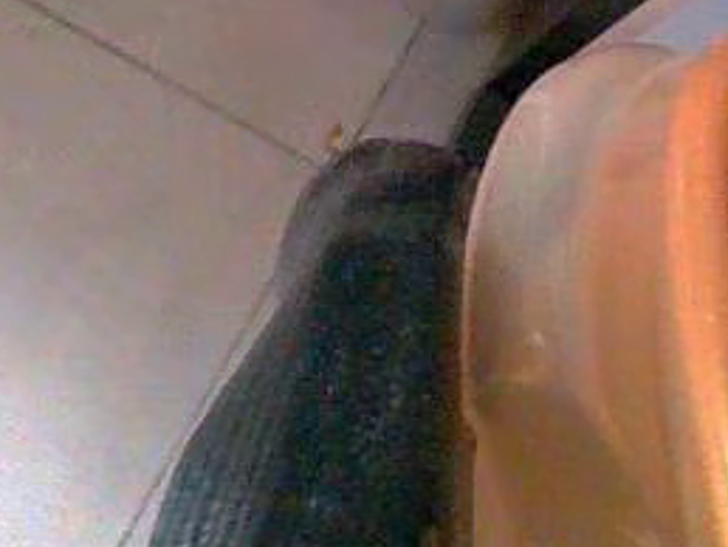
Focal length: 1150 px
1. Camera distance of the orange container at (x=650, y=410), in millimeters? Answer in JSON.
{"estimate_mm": 70}
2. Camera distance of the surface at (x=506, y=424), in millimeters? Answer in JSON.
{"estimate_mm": 82}
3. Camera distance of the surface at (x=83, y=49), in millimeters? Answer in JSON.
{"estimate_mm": 651}
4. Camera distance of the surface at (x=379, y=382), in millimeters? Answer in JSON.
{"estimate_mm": 67}
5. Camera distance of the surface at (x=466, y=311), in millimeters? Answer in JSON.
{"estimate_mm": 87}
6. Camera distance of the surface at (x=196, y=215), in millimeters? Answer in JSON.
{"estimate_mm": 657}
